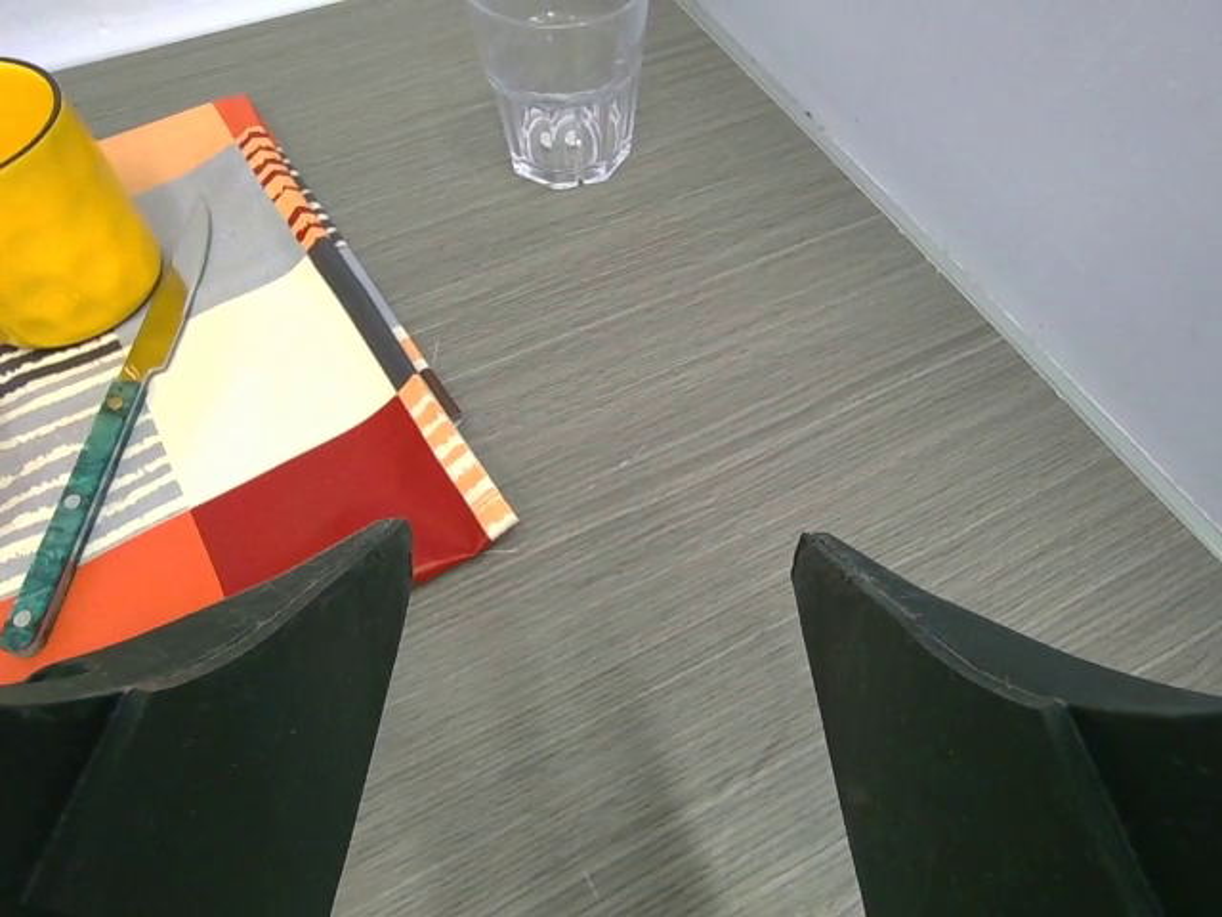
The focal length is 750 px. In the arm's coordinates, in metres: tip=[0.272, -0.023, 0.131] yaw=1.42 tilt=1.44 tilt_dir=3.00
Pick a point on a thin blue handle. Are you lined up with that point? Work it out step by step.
Thin blue handle: pixel (41, 600)
Going straight down, the gripper lands at: (621, 703)
Error right in the image: about -0.203 m
Error up in the image: about 0.031 m
Image right, in the arm's axes = (cos(yaw), sin(yaw)) = (cos(1.42), sin(1.42)) = (0.150, 0.989)
Image up, in the arm's axes = (-sin(yaw), cos(yaw)) = (-0.989, 0.150)
Move = error right * image right + error up * image up = -0.203 * (0.150, 0.989) + 0.031 * (-0.989, 0.150) = (-0.061, -0.196) m
Goal = tip + move = (0.272, -0.023) + (-0.061, -0.196) = (0.211, -0.219) m
Length of the move = sqrt((-0.061)^2 + (-0.196)^2) = 0.205 m
Lined up (within 0.02 m)? 0.205 >= 0.02, so no
